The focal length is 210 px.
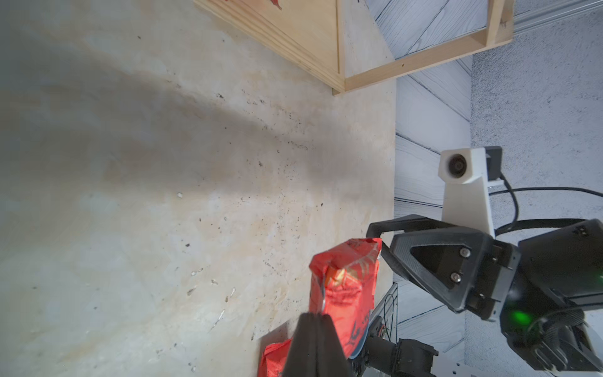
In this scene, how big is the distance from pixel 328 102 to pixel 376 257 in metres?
0.297

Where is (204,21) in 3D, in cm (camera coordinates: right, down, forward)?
(-9.0, -14.5, 18.3)

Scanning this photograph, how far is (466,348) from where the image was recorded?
25.99 inches

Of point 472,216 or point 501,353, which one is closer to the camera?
point 472,216

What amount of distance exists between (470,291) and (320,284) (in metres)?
0.150

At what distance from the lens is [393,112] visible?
67.5cm

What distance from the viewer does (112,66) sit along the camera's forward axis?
13.6 centimetres

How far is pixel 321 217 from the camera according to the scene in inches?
13.63

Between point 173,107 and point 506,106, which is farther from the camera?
point 506,106

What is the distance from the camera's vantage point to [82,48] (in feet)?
0.413

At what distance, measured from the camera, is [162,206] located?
161mm

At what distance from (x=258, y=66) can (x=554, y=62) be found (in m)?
0.760

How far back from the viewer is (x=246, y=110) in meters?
0.222

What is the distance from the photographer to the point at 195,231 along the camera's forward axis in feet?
0.599

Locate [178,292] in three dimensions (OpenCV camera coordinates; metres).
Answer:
(-0.106, 0.071, 0.172)

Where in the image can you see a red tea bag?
[346,280]

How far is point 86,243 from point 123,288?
0.037m

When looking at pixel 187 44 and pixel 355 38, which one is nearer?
pixel 187 44
